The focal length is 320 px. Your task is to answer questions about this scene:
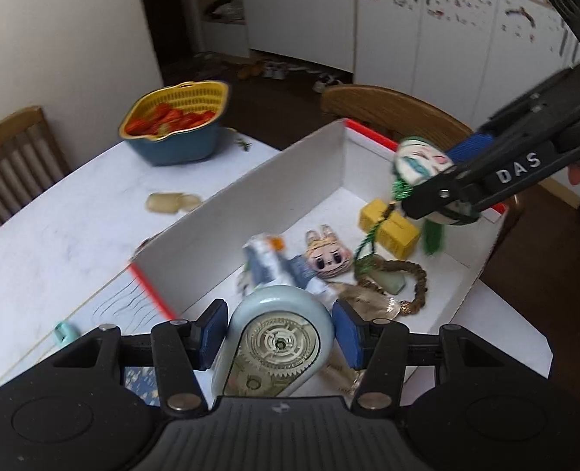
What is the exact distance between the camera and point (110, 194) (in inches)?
18.18

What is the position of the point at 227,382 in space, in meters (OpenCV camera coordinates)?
(-0.029, 0.068, 0.138)

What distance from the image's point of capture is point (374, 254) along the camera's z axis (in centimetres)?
33.4

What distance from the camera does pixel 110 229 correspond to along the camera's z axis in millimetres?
415

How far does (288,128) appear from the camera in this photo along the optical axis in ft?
6.168

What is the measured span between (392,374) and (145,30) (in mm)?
1407

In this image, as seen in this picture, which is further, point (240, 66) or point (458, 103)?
point (240, 66)

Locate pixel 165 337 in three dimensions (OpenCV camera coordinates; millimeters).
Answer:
(-37, 31, 90)

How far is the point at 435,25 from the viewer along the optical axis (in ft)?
4.402

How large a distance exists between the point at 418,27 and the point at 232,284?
5.841ft

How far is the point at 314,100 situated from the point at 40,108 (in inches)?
67.41

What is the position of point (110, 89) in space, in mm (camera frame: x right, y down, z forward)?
(-708, -576, 1048)

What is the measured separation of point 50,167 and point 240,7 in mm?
2099

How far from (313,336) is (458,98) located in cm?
189.1

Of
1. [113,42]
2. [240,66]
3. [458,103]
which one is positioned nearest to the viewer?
[113,42]

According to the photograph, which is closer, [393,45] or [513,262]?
[513,262]

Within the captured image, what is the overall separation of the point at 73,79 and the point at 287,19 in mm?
1621

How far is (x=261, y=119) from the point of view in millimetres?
1971

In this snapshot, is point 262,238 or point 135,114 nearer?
point 262,238

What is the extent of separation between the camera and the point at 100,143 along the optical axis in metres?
1.135

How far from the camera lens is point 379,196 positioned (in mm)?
396

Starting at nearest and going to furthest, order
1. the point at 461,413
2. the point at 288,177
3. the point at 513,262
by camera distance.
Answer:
1. the point at 461,413
2. the point at 288,177
3. the point at 513,262

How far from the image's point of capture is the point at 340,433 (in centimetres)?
5.2
